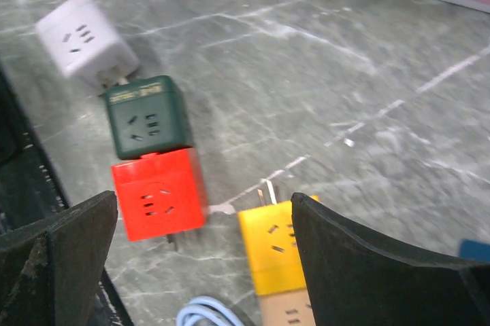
Query: Which horizontal direction in the camera image points from the yellow cube plug toward the red cube socket near (161, 196): right or left?
Result: Left
Query: Suppose the planner flips the frame vertically. Which side, right or left, holds the dark green cube socket near (145, 102)?
Result: Left
Query: Looking from the camera, where would a wedge on the dark green cube socket near (145, 102) stop it from drifting sideways into the yellow cube plug, left or right?
Result: Right
Query: In the camera image, which side of the white power strip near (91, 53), left or right, is the one farther from the gripper?
Result: Left
